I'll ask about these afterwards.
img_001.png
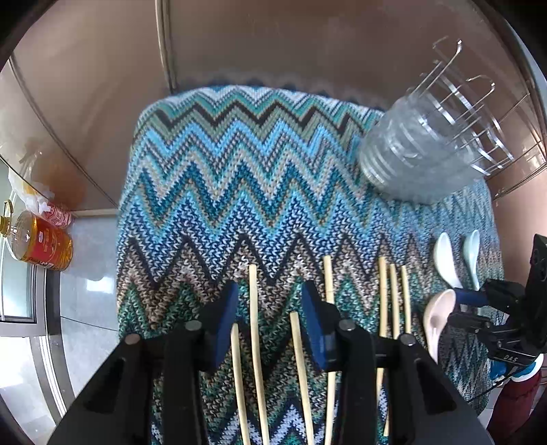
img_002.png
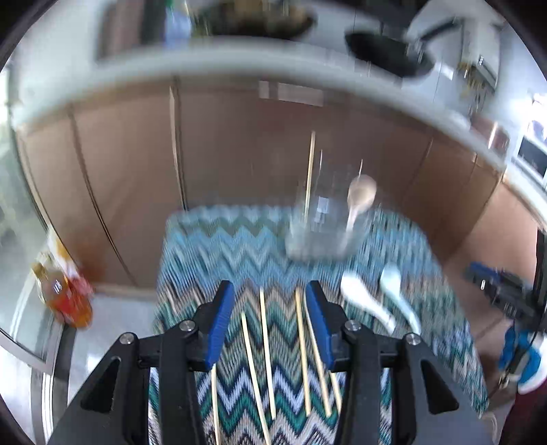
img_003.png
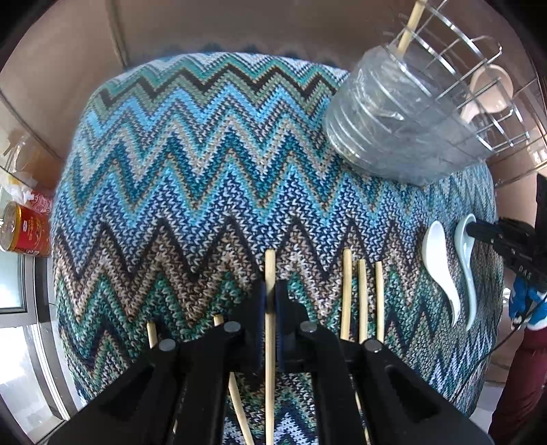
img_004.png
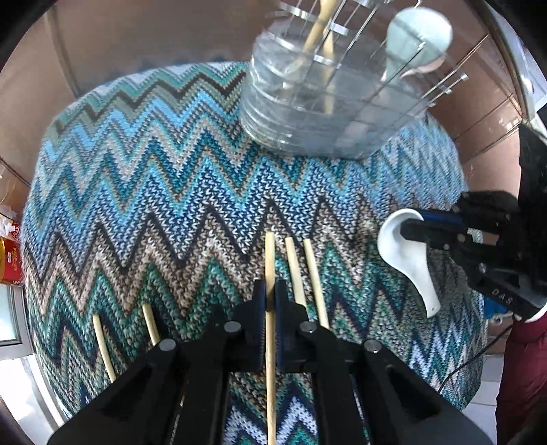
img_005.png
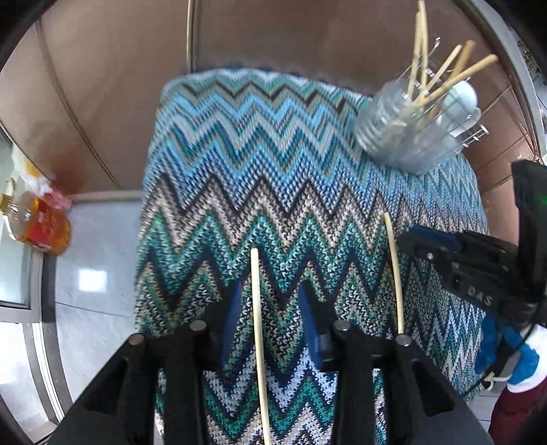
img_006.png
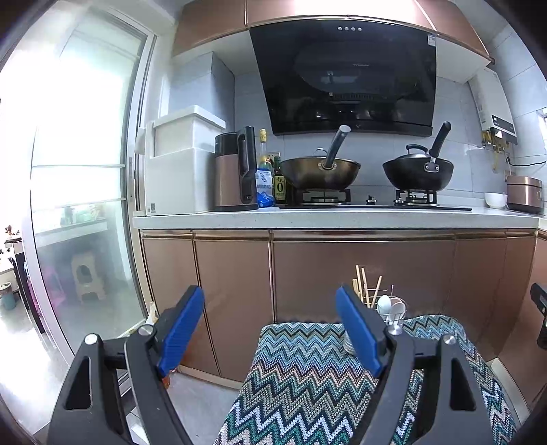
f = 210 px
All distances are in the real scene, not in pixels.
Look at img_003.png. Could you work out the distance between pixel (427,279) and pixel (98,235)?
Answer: approximately 26.2 cm
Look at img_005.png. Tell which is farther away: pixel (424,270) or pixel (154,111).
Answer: pixel (154,111)
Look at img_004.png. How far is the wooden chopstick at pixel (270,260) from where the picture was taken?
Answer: approximately 13.3 cm
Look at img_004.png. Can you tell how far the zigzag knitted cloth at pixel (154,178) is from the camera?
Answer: approximately 13.1 cm
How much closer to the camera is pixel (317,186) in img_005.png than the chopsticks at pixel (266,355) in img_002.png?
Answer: 5.7 cm
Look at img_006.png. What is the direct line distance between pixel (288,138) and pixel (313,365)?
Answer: approximately 105.0 cm
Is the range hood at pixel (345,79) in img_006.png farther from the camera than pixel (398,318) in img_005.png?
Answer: yes
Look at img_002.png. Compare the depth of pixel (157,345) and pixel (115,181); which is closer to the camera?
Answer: pixel (157,345)
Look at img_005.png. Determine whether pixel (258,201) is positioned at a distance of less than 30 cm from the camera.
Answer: yes
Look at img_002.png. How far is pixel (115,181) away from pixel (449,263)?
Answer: approximately 139.8 cm
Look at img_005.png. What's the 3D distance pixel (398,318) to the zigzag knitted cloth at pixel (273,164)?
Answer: approximately 19.2 cm
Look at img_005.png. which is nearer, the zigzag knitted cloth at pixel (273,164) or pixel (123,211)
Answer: the zigzag knitted cloth at pixel (273,164)
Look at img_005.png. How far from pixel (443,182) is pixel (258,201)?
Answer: approximately 30.8 cm
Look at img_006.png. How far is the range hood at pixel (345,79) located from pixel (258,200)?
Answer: approximately 62.8 cm
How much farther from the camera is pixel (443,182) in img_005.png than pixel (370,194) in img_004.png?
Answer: 7.9 cm
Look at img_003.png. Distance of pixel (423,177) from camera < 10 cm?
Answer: no
